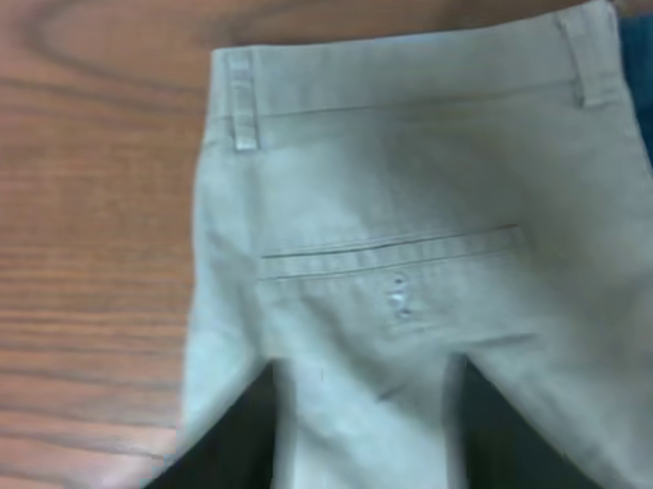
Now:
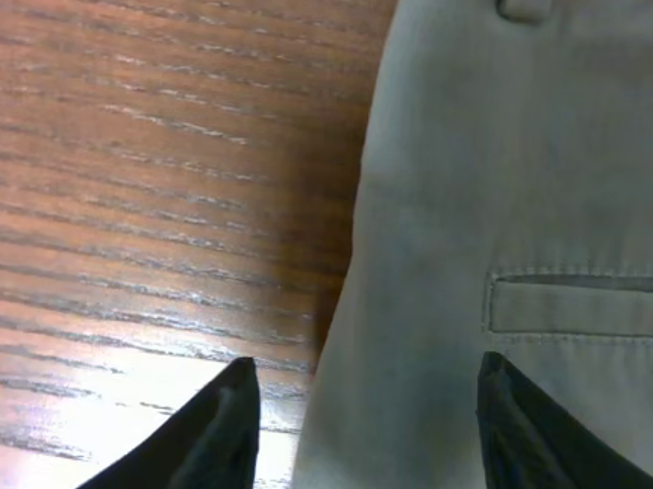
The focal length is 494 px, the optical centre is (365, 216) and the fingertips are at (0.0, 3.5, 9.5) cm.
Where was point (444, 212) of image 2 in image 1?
[226, 241]
